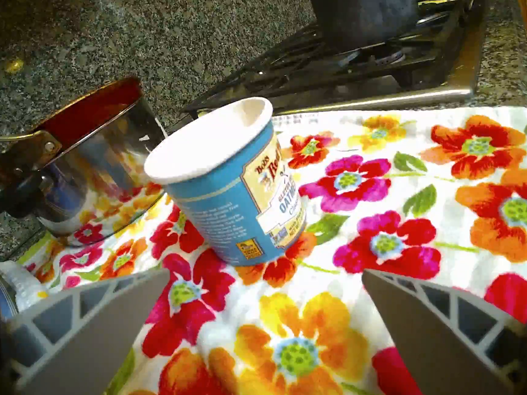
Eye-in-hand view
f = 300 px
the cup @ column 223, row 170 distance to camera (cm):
14.7
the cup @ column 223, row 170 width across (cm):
6.9
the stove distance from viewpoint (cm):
27.2
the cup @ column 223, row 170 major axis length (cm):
11.2
